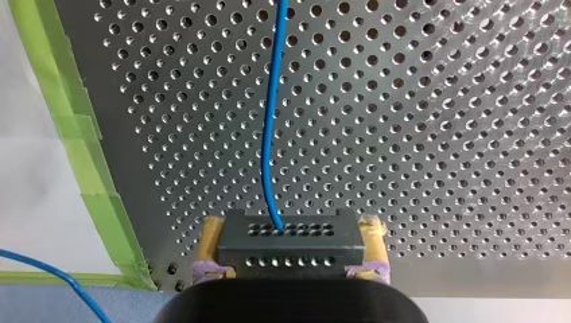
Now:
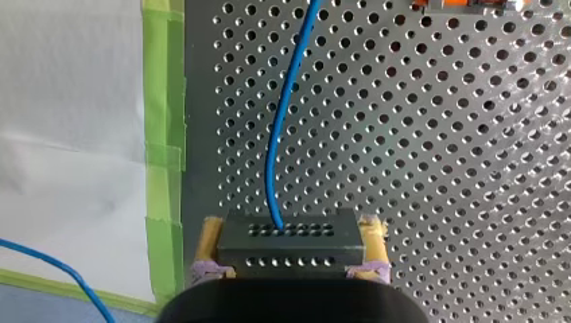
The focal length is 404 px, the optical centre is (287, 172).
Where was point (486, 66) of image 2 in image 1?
out of view
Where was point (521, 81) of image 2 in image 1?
out of view
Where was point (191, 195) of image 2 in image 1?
[118, 163]
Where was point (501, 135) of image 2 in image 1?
[422, 37]
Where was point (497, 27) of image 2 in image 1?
out of view
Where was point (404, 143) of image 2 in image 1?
[323, 66]
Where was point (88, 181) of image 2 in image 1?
[9, 167]
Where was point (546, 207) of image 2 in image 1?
[485, 109]
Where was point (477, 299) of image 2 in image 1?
[432, 215]
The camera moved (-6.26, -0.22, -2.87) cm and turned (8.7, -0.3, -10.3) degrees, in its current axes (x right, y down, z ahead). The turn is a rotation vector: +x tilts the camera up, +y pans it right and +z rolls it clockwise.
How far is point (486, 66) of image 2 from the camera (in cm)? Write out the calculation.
Same point in image 1: out of view, so can't triangulate
Depth by eye ≈ 30.8 cm
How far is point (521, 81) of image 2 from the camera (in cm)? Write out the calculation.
Same point in image 1: out of view, so can't triangulate
Depth by eye ≈ 31.1 cm
